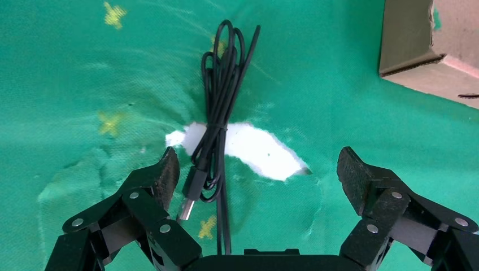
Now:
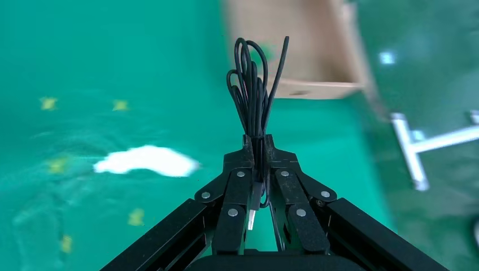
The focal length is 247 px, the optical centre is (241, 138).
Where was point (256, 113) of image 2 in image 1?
moved
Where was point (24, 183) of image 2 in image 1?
[62, 141]
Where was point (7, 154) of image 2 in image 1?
[44, 90]
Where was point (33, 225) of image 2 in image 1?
[68, 207]
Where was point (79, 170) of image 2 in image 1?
[142, 138]
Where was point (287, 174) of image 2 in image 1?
on the gripper
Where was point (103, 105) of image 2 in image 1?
[190, 43]
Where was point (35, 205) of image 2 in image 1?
[74, 177]
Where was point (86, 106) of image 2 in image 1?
[166, 39]
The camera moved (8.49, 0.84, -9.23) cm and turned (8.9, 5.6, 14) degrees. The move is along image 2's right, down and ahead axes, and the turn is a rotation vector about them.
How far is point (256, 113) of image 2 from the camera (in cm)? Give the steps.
Match in image 1: it moved, so can't triangulate
Depth ≈ 15.3 cm
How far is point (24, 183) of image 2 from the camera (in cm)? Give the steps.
Match in image 1: (62, 141)
Lens distortion: small
With the camera's turn undone = (62, 141) rotated by (-8.9, -5.6, -14) degrees = (28, 233)
Shift in y = 233 - 183 = 50 px
Pixels from centre = 233 - 138 = 95 px
Depth = (focal length × move down - pixels from centre × move ahead) / shift = (247 × 0.84 - 95 × (-9.23)) / 50 = (207.48 - (-876.85)) / 50 = 1084.33 / 50 = 21.7 cm
